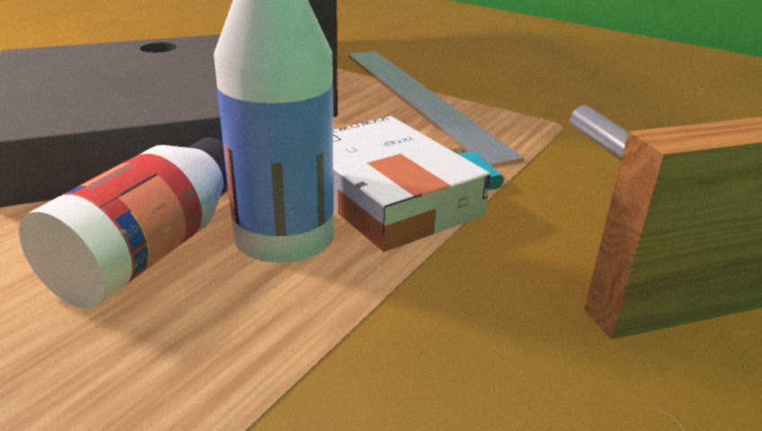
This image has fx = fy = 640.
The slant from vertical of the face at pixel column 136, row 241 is 13 deg.
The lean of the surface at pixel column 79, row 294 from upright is 0 deg.
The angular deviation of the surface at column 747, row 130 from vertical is 90 deg.
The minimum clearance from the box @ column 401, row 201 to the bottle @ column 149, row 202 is 0.039 metres.
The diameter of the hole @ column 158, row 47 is 0.026 metres.
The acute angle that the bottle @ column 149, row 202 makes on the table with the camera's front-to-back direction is 24 deg.
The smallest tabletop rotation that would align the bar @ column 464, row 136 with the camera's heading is 25 deg.
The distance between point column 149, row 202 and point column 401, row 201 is 0.112 metres.
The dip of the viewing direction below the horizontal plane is 31 deg.
